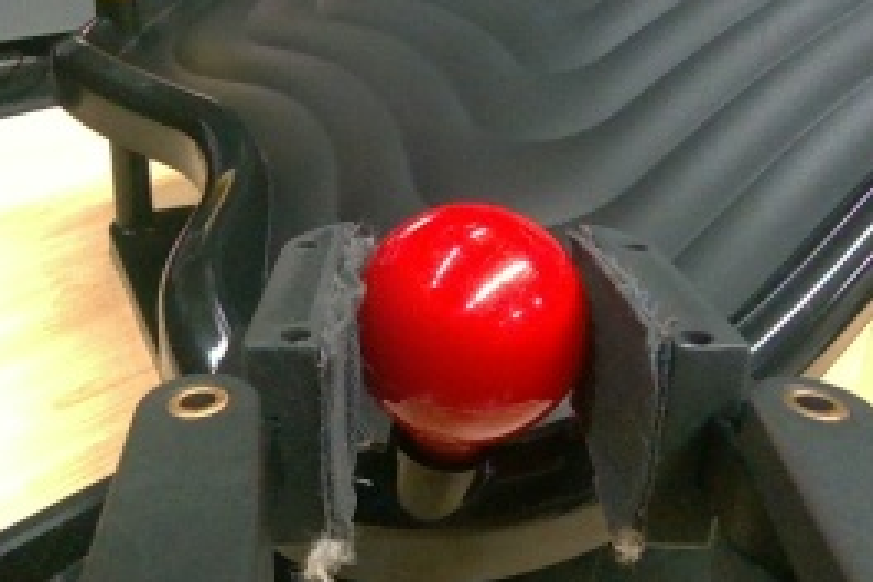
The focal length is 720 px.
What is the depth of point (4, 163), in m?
0.40
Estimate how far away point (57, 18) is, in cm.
163.1
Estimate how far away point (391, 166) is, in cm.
19.1
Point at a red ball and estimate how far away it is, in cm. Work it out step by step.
Pixel: (471, 312)
Opposite edges: (367, 385), (568, 262)
Apparent span = √((568 - 367)² + (385 - 262)²) = 236 px
Physical span ≈ 3.0 cm
Distance = focal length · physical span / apparent span = 720 · 3.0 / 236 = 9.2 cm
